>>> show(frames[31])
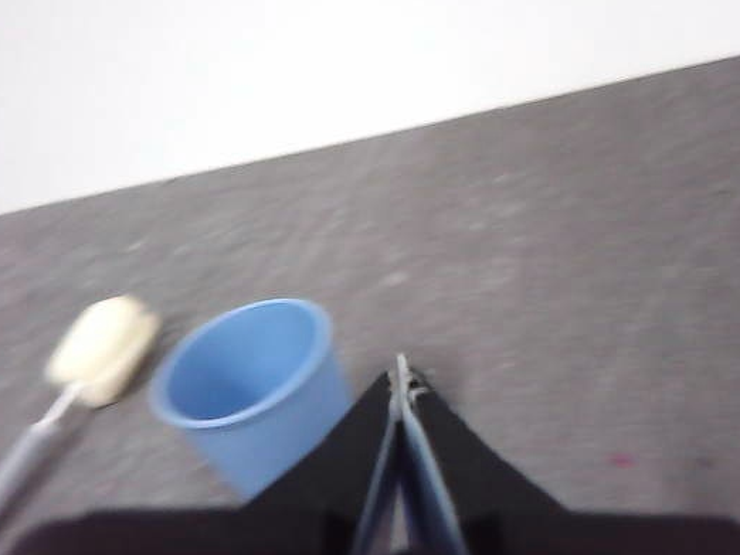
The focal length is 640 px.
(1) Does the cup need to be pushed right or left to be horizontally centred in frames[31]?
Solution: Right
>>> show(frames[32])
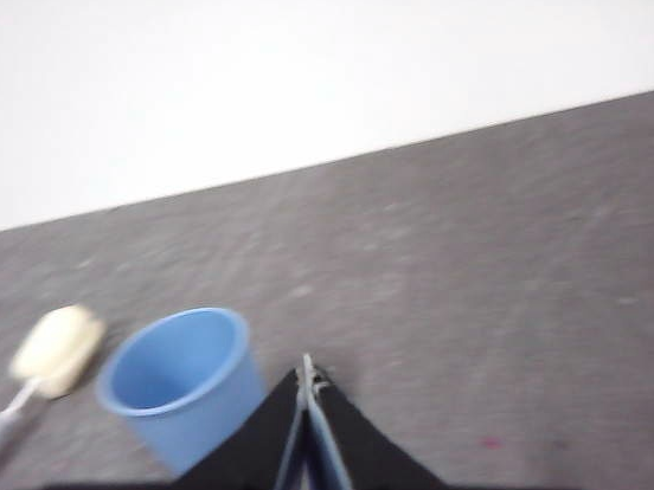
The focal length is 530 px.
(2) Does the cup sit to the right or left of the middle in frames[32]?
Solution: Left
